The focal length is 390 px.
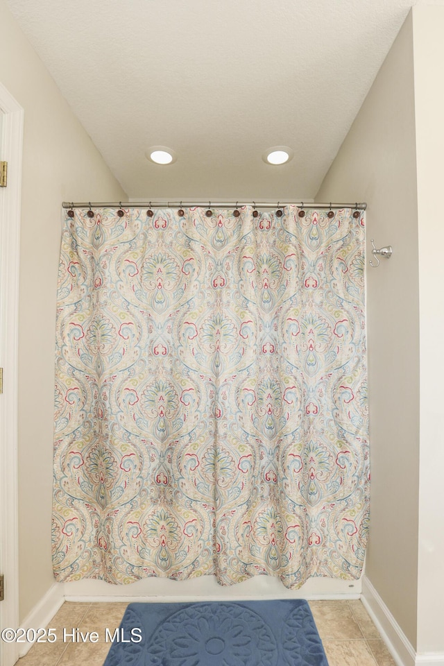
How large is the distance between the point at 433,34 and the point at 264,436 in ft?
5.84

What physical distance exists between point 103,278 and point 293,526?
150cm

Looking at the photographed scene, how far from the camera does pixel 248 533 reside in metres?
1.89

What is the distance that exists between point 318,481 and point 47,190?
1.86 m

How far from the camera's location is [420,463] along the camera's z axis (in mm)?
1413

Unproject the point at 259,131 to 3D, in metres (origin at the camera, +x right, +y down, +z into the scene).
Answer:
(0.22, -1.16, 2.26)

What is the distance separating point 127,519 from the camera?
6.21 ft

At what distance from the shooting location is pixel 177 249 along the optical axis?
1.95 meters

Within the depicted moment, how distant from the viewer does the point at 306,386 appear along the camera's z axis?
6.25 feet

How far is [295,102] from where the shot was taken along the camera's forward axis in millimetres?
2021

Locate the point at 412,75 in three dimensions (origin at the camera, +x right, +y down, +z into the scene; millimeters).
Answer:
(717, -967, 1476)

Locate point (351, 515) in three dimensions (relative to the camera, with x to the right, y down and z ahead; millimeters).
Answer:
(625, 879, 1893)

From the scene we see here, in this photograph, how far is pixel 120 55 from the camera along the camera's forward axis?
1.71m

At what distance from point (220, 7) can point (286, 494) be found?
2.05m

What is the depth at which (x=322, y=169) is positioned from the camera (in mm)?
2729

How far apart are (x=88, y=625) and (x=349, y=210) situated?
2.27 meters

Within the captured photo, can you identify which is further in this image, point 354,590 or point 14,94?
point 354,590

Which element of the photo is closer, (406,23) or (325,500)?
(406,23)

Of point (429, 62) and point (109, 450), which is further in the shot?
point (109, 450)

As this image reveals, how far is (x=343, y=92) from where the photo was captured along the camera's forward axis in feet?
6.41

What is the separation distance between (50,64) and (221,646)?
8.56 ft
